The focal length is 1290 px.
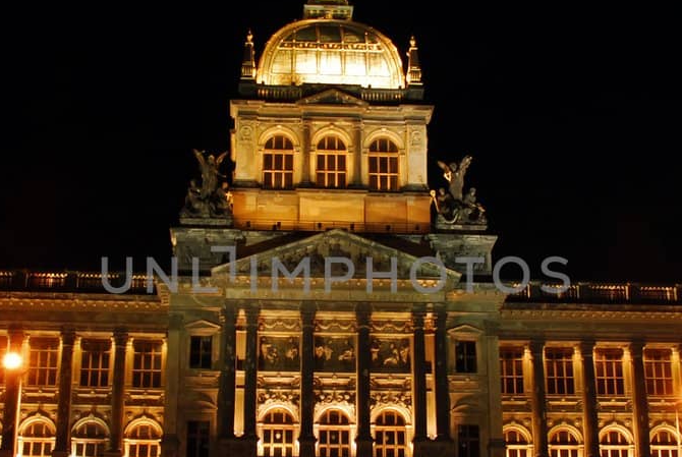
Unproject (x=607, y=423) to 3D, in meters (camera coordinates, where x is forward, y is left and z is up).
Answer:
(68.49, -14.21, -10.45)

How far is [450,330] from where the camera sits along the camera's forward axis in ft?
216

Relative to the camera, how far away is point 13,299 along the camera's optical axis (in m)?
68.3

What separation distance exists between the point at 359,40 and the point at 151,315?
2152 centimetres

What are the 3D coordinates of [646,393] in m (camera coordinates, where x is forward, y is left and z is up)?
(69.05, -16.44, -8.88)

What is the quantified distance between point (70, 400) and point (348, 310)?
15.4 meters

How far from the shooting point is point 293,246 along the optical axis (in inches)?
2576

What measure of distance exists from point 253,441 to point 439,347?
10630mm

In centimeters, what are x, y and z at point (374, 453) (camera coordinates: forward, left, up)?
(6309, -163, -1110)

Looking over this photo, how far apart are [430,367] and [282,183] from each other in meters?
15.0

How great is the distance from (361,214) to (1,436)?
22660 millimetres

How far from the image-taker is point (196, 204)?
68.1 m

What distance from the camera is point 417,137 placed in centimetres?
7380

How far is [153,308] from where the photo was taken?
6870cm

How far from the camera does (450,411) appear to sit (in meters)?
63.7

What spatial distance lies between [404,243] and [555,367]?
10.9 m

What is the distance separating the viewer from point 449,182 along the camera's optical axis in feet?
230

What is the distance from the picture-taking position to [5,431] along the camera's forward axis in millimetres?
65635
